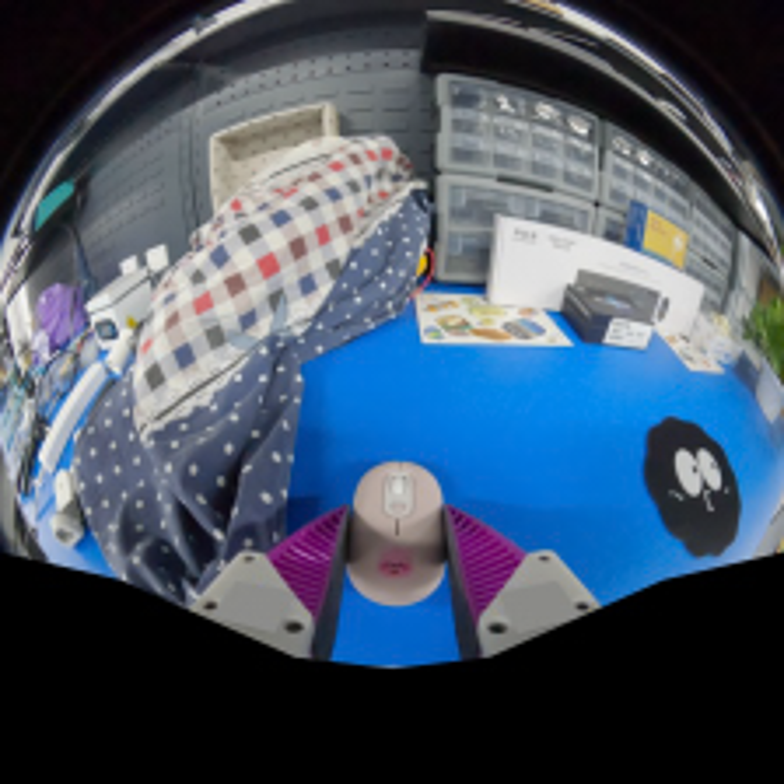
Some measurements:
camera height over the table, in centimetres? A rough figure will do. 20cm.
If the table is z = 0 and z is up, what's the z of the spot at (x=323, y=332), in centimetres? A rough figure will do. 3cm.
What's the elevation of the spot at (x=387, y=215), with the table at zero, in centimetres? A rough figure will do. 14cm.
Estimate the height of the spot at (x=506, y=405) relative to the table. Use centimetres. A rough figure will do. 0cm.
